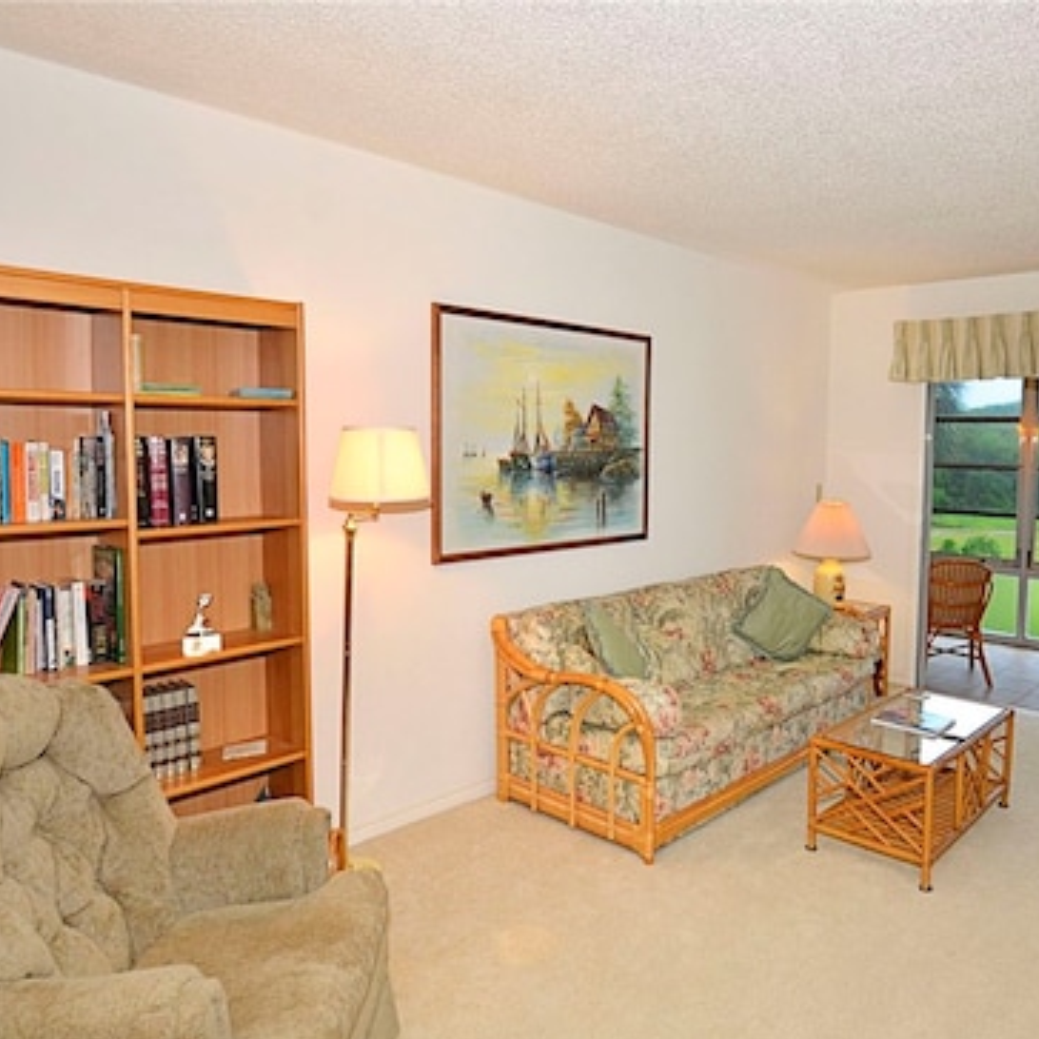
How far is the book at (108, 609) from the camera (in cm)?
303.7
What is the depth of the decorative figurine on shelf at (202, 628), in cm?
328.5
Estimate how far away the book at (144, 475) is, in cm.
309.4
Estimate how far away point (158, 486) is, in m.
3.132
